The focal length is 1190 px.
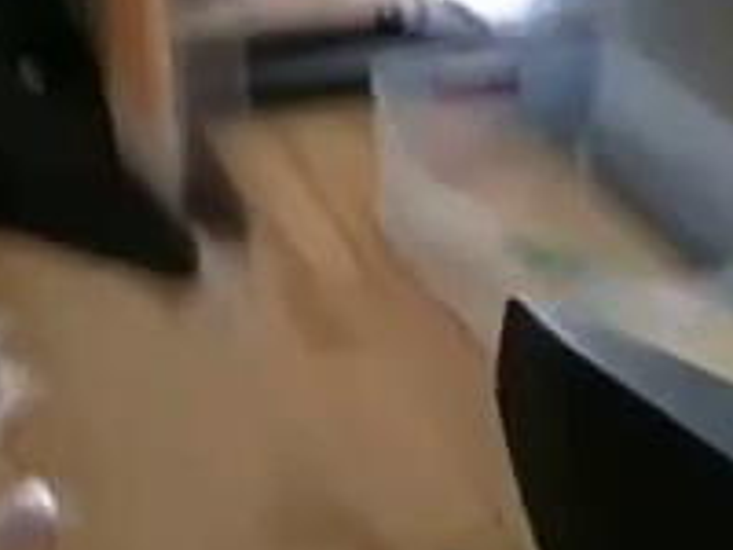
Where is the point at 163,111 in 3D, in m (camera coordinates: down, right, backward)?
(-0.029, -0.037, -0.211)

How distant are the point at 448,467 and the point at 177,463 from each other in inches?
4.26

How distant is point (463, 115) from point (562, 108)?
74 mm

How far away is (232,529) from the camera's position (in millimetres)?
458

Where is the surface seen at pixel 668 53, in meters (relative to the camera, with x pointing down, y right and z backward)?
(-0.491, 0.646, -2.735)

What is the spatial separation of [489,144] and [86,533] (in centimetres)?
33.0

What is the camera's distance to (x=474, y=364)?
0.553 m

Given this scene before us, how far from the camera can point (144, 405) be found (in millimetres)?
500

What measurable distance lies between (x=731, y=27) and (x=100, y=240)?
2852mm

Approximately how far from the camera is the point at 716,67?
2711 mm

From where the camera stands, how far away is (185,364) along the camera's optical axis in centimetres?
52.5

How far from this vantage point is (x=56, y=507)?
1.476 feet

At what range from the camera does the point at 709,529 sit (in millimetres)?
82

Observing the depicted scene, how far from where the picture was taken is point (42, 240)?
0.223 m

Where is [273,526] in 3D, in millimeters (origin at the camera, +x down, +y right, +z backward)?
(94, -37, -462)

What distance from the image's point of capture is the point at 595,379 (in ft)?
0.308
